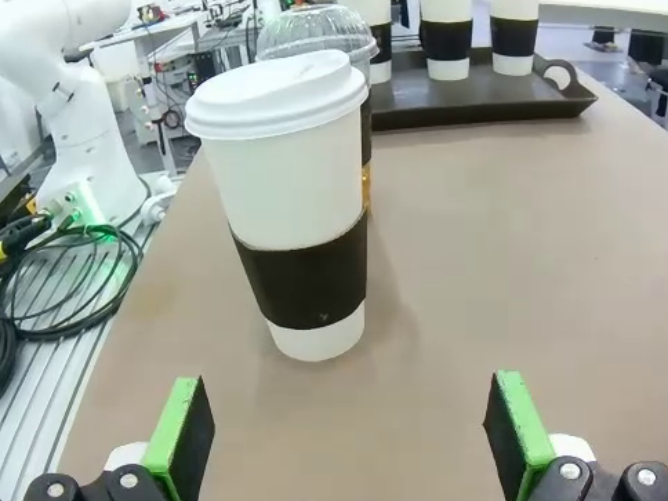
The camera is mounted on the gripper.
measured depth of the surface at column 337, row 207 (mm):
241
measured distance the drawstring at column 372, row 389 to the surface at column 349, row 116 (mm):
not in view
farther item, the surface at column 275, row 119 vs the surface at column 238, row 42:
surface at column 238, row 42
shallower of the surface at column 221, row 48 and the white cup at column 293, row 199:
white cup at column 293, row 199
